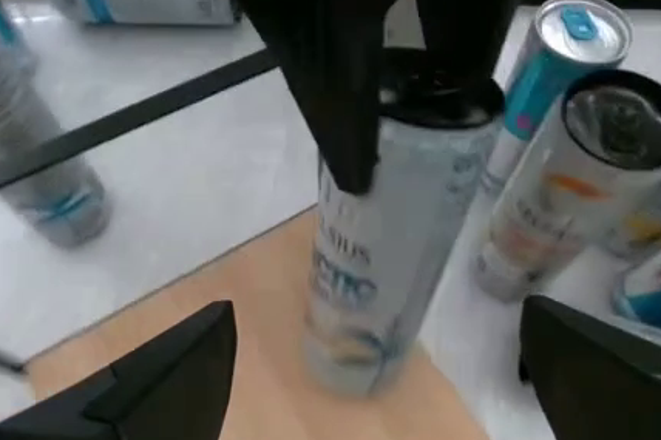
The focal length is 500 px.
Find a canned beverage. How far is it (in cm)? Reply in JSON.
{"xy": [604, 150], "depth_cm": 20.5}
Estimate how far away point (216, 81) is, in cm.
19.1
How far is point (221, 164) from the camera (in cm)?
38.4
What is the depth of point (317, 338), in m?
0.238
